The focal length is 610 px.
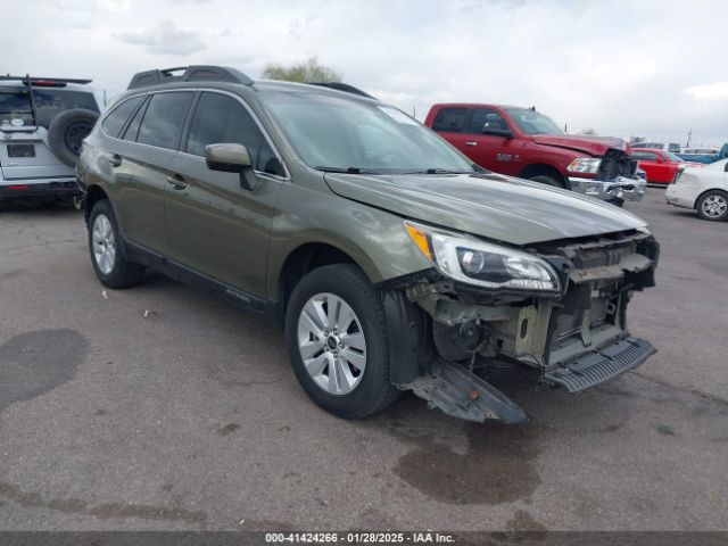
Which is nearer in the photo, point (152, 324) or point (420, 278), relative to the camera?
point (420, 278)

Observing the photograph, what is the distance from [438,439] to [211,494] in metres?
1.21

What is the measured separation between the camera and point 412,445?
3.21 metres

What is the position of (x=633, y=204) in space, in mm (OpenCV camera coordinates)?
(6846, -1751, 15633)

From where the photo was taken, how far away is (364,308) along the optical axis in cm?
307

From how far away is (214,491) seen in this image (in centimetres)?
275

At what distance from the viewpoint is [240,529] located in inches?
99.1

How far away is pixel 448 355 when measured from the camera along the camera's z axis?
3.01m

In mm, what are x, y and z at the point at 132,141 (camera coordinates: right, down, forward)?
(-1917, -1088, 5086)

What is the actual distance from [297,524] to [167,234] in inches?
106

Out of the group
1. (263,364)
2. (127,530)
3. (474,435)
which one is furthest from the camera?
(263,364)

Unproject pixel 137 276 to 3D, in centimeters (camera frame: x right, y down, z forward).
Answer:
(-208, 4, 564)

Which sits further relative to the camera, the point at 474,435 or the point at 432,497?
the point at 474,435

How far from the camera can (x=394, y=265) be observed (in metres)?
2.93

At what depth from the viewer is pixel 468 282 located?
274cm

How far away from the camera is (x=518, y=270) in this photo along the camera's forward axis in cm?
279

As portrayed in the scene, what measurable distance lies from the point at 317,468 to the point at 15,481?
136 cm

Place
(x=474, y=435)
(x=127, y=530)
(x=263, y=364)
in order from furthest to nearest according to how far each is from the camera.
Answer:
(x=263, y=364), (x=474, y=435), (x=127, y=530)

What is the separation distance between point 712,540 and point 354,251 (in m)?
2.01

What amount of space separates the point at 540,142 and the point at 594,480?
8224mm

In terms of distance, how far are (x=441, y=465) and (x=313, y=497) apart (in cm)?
68

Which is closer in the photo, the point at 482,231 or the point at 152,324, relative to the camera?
the point at 482,231

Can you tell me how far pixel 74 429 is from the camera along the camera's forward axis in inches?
127
